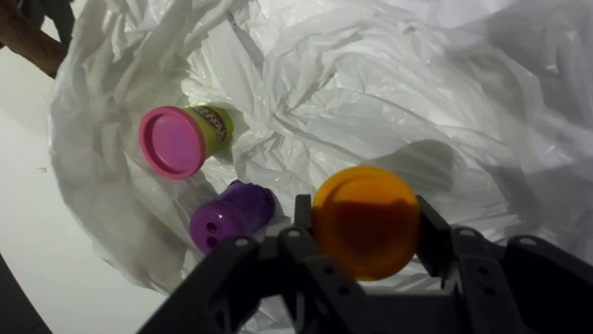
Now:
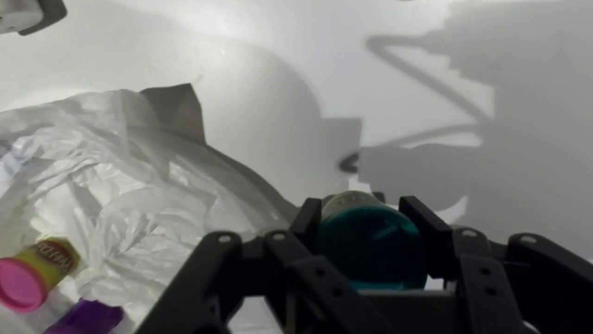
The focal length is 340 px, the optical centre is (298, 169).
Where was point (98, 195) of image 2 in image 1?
[261, 42]
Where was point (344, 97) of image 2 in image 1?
out of view
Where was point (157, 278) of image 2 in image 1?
[337, 140]
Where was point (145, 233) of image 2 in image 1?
[318, 85]
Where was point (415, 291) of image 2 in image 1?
on the gripper
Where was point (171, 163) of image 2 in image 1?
out of view
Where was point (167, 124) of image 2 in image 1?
out of view
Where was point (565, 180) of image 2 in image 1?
out of view
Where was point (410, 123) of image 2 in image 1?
out of view
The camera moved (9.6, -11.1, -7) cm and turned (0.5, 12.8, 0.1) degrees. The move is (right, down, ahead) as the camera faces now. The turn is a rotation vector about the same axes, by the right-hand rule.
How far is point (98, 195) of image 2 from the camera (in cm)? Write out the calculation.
In image 1: (261, 42)
Lens distortion: small
Corrected for the turn = (261, 42) rotated by (-0.5, -12.8, -0.1) degrees = (181, 39)
Shift in y = 39 − 195 = -156 px
Pixels from centre = 39 − 169 = -130 px
Depth = (focal length × move down − pixels from centre × move ahead) ÷ shift = (340 × (-11.1) − (-130) × (-7)) ÷ (-156) = (-3774 − 910) ÷ (-156) = -4684 ÷ (-156) = 30.0 cm
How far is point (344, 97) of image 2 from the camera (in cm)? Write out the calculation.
In image 1: out of view, so can't triangulate
Estimated depth ≈ 24.8 cm
